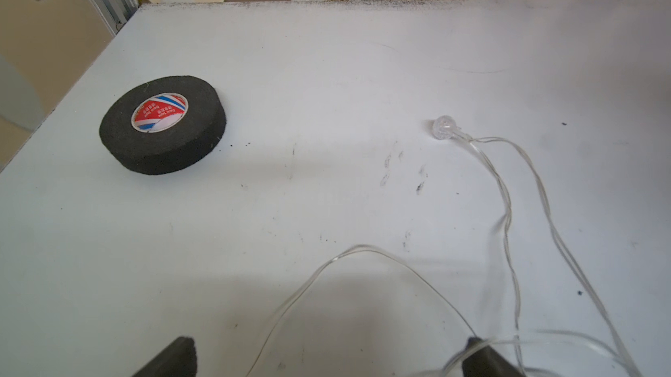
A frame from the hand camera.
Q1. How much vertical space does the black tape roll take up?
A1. It stands 19mm high.

